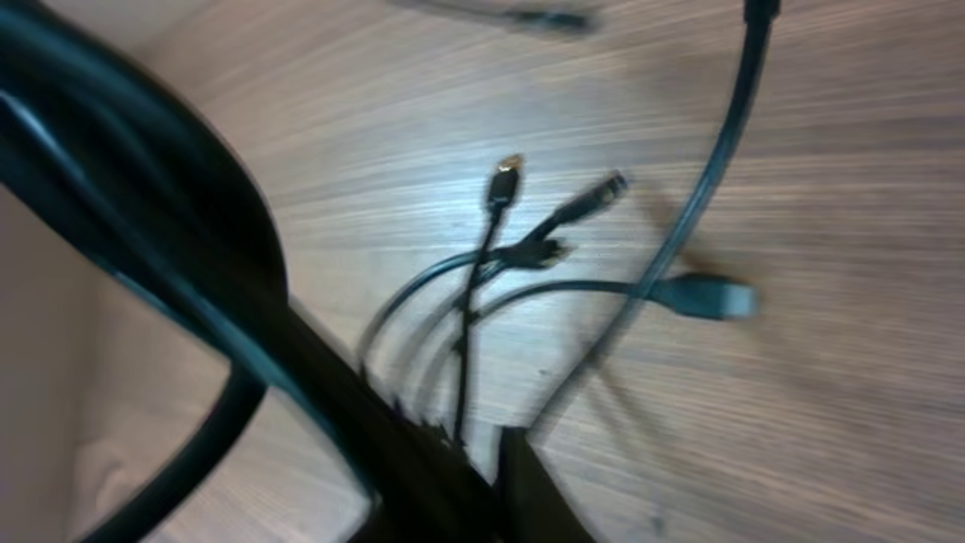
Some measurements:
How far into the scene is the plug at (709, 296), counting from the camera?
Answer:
9.0 in.
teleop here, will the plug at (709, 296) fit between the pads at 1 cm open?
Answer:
no
